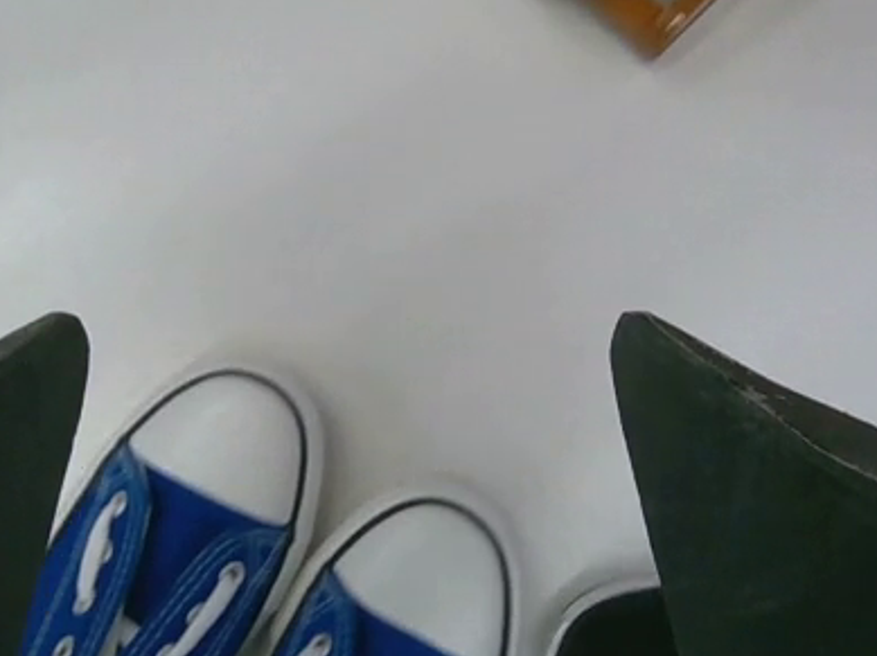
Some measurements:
is the white toe cap @ (x=231, y=438) more right than the gripper fingers

no

In this picture, the shoe @ (x=393, y=654) is left of the gripper or right?

right

Along the gripper's pointing direction, would the white toe cap @ (x=231, y=438) lie beyond a 9 centimetres advance?

no

Give the depth of the shoe @ (x=393, y=654) relative to the camera. A rough figure will do. Write numbers in words.

thirty-one centimetres

